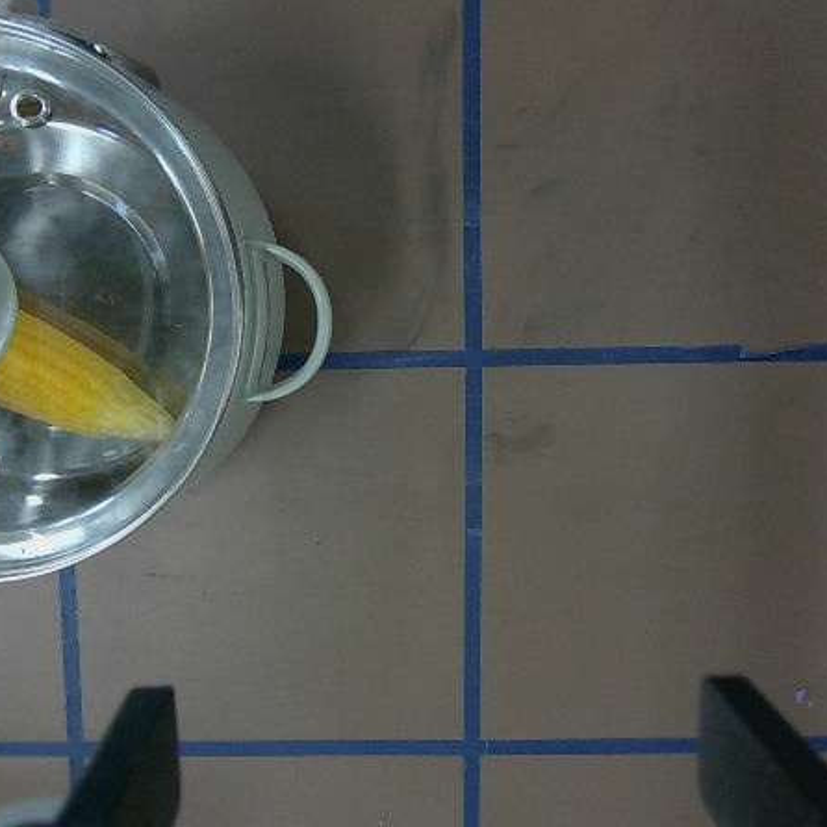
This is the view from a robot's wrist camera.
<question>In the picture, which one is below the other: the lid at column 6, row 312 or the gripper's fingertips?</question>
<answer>the gripper's fingertips</answer>
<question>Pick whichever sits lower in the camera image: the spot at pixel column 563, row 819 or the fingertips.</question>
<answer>the spot at pixel column 563, row 819</answer>
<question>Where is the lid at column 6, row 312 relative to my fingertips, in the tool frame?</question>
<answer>left: 151 millimetres, up: 69 millimetres and forward: 176 millimetres</answer>
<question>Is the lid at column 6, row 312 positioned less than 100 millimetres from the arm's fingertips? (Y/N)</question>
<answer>N</answer>
